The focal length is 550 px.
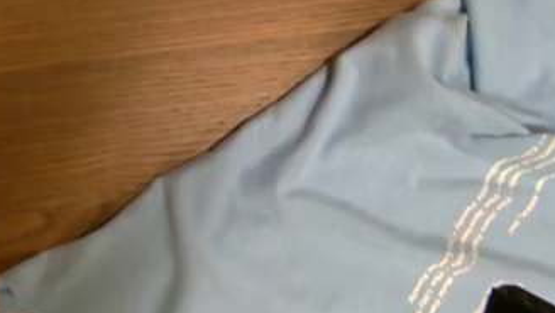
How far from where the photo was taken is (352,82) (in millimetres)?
376

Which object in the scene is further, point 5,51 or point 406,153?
point 406,153

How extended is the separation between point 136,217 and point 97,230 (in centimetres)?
2.5

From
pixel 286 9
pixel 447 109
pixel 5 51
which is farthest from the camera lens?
pixel 447 109

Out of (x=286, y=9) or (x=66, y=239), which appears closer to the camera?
(x=66, y=239)

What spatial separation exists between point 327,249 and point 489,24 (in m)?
0.196

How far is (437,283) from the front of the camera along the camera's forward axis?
1.280ft

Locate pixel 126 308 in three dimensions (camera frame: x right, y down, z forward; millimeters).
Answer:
(-95, 94, 342)

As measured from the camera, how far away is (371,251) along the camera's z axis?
1.244 ft

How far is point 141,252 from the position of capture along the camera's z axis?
1.128ft

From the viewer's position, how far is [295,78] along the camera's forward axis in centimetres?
36.7

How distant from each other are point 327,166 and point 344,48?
0.081 m

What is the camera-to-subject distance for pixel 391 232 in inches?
15.07

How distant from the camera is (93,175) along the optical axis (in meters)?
0.337

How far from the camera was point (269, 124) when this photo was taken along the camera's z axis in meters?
0.362

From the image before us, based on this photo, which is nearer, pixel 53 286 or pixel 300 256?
pixel 53 286

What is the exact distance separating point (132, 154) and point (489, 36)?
262mm

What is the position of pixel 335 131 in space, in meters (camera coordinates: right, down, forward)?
(0.038, -0.018, 0.373)

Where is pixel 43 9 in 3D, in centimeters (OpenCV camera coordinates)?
(-14.8, -9.3, 32.9)

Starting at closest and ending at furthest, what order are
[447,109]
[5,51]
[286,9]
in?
1. [5,51]
2. [286,9]
3. [447,109]

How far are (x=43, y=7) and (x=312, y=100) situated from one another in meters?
0.184

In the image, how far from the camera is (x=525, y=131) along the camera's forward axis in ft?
1.329

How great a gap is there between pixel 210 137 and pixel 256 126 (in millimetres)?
31
